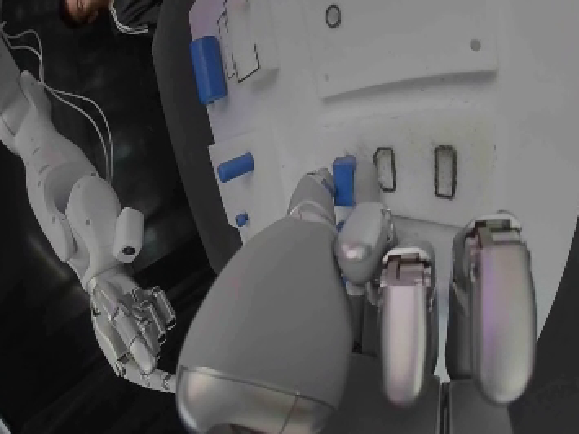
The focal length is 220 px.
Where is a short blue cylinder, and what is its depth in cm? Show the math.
Pixel: (206, 57)
Edges: (203, 38), (214, 99)
Span in the image = sqrt((214 - 203)^2 + (99 - 38)^2) = 62 px
Real span ≈ 5.9 cm
Depth = focal length * real span / span in the image = 220 * 5.9 / 62 = 20.9 cm
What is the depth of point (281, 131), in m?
0.19
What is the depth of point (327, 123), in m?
0.15
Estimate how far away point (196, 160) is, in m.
0.36
